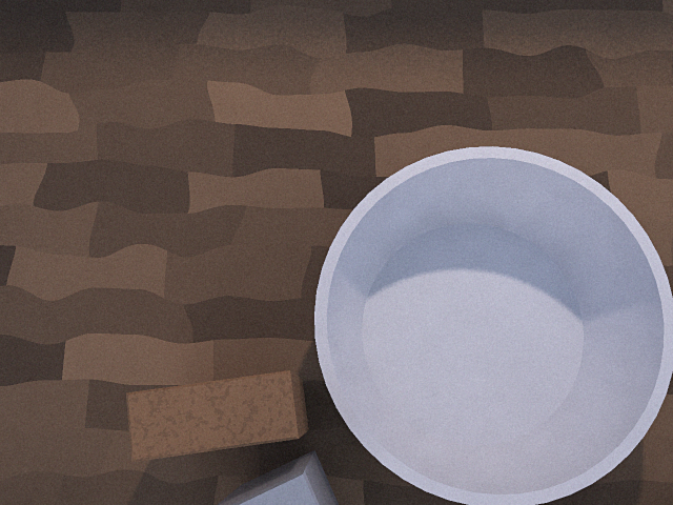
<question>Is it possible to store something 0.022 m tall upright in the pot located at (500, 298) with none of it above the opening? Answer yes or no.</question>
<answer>Yes</answer>
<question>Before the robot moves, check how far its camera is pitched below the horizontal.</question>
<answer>79 degrees</answer>
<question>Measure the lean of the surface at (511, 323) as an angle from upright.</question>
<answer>90 degrees</answer>
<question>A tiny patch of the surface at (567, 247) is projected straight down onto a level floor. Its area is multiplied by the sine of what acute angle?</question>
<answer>24 degrees</answer>
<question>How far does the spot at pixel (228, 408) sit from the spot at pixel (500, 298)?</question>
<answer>0.144 m</answer>
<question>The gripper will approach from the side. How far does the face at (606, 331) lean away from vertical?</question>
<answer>23 degrees</answer>
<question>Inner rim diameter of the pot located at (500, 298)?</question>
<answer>0.125 m</answer>
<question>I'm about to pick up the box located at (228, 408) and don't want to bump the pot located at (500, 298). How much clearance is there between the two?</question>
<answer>0.009 m</answer>
